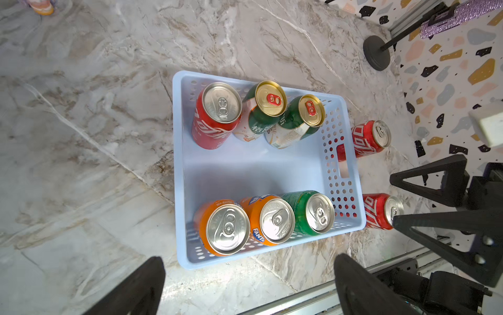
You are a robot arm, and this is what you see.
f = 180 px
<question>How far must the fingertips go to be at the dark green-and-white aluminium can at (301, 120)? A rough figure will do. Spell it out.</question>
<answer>twenty-three centimetres</answer>
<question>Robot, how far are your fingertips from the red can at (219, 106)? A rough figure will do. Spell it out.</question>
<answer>eighteen centimetres</answer>
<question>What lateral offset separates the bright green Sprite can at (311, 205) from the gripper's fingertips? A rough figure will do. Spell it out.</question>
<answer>nine centimetres to the right</answer>
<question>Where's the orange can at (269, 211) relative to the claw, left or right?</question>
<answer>right</answer>
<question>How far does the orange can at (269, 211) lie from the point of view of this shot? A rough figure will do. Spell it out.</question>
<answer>twenty-three centimetres</answer>
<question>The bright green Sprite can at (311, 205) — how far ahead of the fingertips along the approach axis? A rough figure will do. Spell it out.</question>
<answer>fourteen centimetres</answer>
